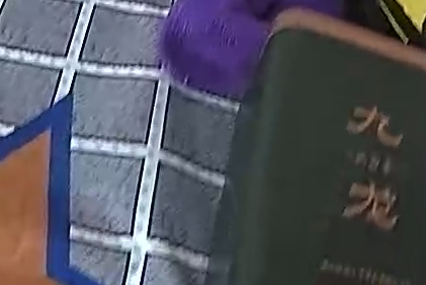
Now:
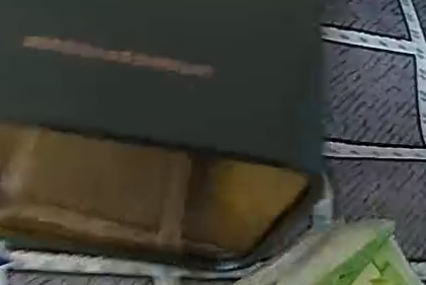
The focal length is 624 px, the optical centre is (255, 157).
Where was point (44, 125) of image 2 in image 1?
out of view
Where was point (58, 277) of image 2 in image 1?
out of view
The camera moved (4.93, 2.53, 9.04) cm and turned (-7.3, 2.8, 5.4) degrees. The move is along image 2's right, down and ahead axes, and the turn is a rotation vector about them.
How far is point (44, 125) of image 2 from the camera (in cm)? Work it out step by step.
Match in image 1: out of view, so can't triangulate
Depth ≈ 9.1 cm
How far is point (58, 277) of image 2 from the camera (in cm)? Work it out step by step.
Match in image 1: out of view, so can't triangulate
Depth ≈ 14.0 cm
